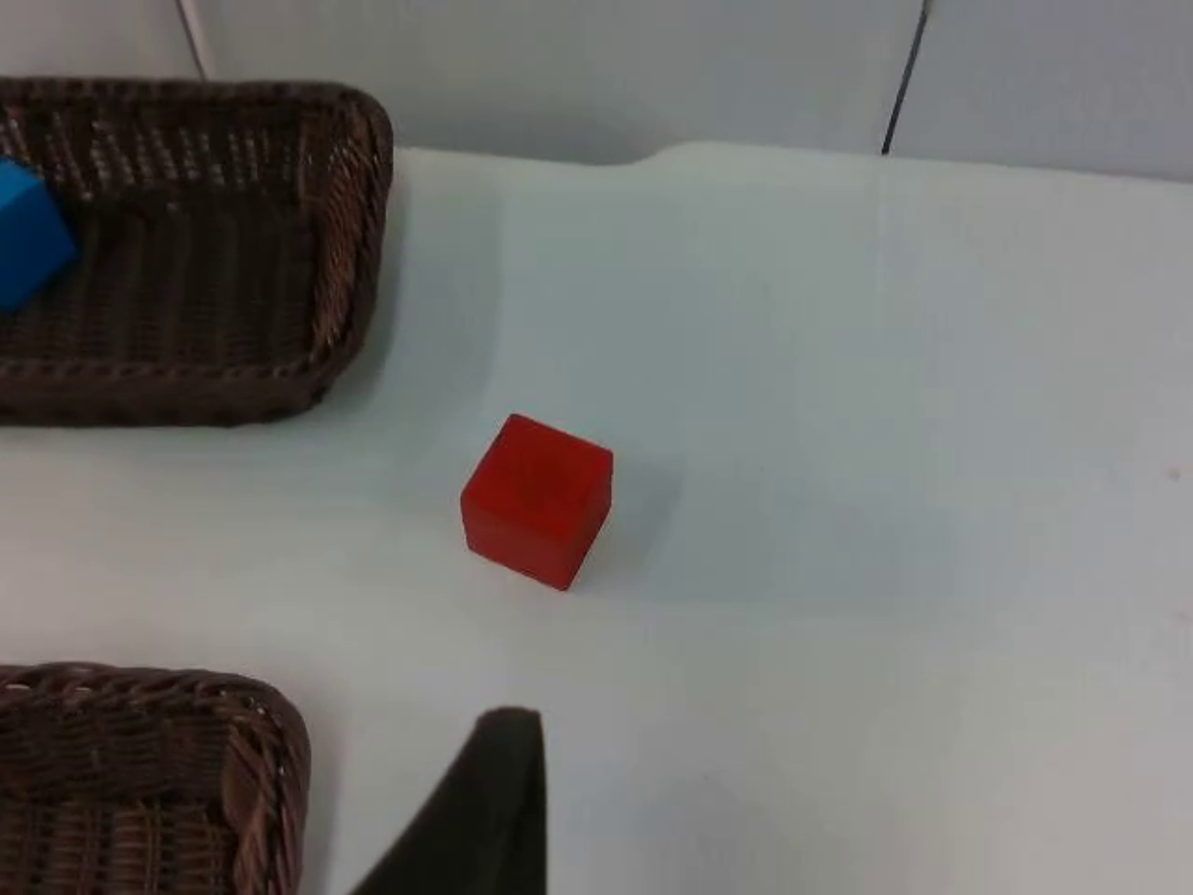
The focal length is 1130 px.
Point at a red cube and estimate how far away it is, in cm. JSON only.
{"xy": [535, 502], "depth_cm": 46.6}
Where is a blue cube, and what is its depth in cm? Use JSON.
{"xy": [34, 237], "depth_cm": 54.7}
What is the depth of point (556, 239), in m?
0.612
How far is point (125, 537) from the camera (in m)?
0.510
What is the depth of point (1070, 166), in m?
0.642
